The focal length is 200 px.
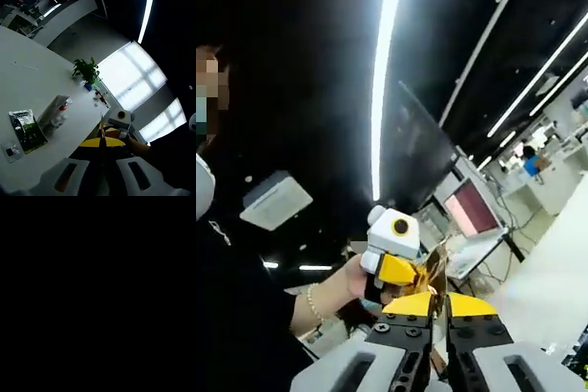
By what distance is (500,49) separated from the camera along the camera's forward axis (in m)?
2.330

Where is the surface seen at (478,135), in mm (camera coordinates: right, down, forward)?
(2172, -1570, 4662)

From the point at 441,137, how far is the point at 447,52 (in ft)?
7.954

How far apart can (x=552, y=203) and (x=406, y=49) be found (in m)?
2.893

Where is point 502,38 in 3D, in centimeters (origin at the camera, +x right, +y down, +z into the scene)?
(155.4, -252.3, 207.8)

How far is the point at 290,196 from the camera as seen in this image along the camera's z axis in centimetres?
258.0

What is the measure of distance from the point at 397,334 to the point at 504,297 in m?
0.577

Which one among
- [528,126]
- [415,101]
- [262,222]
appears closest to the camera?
[415,101]

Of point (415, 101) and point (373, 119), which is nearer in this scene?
point (415, 101)

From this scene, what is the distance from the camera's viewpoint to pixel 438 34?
183.3 cm

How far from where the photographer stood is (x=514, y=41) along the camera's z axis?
215.9cm

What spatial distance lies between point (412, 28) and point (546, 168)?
250.5 centimetres

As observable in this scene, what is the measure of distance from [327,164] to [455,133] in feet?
9.891

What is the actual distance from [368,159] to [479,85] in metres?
2.473

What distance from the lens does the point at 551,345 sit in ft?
0.605

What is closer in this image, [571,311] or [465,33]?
[571,311]

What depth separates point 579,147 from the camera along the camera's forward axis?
1543 mm

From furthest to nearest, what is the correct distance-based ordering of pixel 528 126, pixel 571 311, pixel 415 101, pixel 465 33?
pixel 528 126, pixel 465 33, pixel 415 101, pixel 571 311

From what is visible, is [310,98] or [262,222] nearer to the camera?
[310,98]

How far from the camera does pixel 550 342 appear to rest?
0.192 meters

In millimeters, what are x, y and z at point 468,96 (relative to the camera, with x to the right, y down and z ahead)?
(1375, -1919, 3269)

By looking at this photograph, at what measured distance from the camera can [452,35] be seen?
6.210ft

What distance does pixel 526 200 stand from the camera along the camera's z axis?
9.814ft
